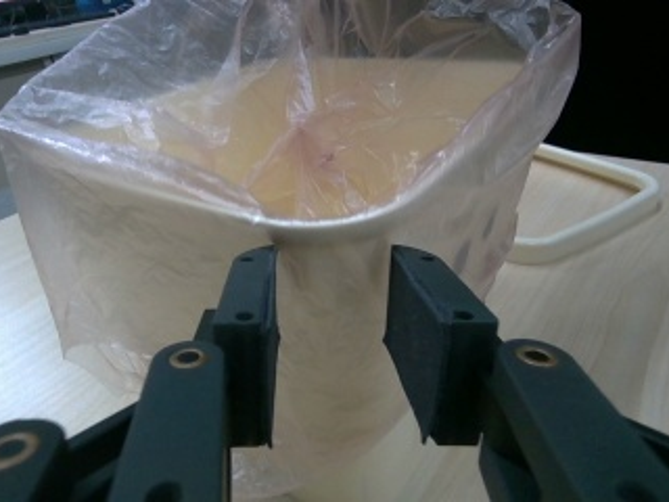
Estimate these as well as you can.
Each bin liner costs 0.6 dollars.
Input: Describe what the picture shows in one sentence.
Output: Two dark gripper fingers are positioned in front of a cream-coloured bin lined with a clear plastic bag, standing on a light wood surface.
Input: Next: depth of the spot at pixel (x=571, y=300) minus depth of the bin seen at (x=314, y=314). I need it in centimetres.
Output: 17.3
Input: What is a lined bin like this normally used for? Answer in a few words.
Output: Holding trash
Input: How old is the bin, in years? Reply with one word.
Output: Unknown
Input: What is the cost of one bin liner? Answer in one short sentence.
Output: One bin liner costs 0.6 dollars.
Input: What's the 3D distance the bin seen at (x=314, y=314) to the spot at pixel (x=502, y=434), in centimetres?
Output: 6.0
Input: Who is nearer to the camera, the spot at pixel (x=404, y=272) or the spot at pixel (x=5, y=220)?
Output: spot at pixel (x=404, y=272)
